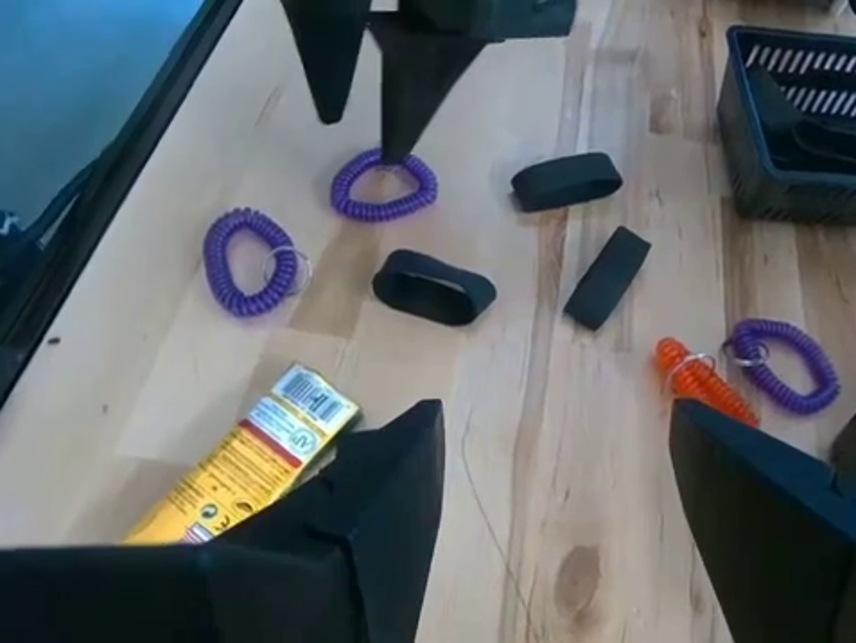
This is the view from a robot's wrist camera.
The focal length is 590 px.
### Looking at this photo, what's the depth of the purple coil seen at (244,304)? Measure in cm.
From the viewpoint of this photo, the purple coil seen at (244,304) is 26.7 cm away.

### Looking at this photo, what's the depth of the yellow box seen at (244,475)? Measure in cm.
From the viewpoint of this photo, the yellow box seen at (244,475) is 22.5 cm away.

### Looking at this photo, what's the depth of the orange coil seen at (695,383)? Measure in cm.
From the viewpoint of this photo, the orange coil seen at (695,383) is 27.2 cm away.

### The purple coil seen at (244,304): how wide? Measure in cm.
In reality, the purple coil seen at (244,304) is 3.8 cm wide.

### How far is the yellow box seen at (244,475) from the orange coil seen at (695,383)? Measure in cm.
The vector from the yellow box seen at (244,475) to the orange coil seen at (695,383) has a length of 19.7 cm.

